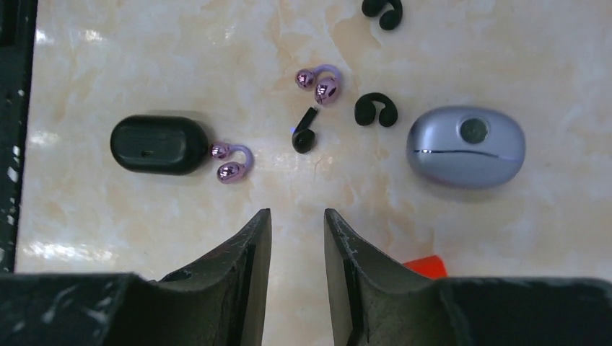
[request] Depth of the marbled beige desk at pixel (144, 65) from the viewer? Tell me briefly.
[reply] The distance from the camera to the marbled beige desk at pixel (144, 65) is 22.6 centimeters.
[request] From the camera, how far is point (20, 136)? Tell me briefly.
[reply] Point (20, 136) is at a depth of 23.9 centimeters.
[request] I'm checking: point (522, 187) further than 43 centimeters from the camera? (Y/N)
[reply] N.
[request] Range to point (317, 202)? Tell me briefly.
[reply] Point (317, 202) lies at roughly 20.9 centimeters from the camera.
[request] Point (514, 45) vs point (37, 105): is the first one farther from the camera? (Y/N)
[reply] N.
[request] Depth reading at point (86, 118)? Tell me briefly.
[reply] Point (86, 118) sits 23.2 centimeters from the camera.
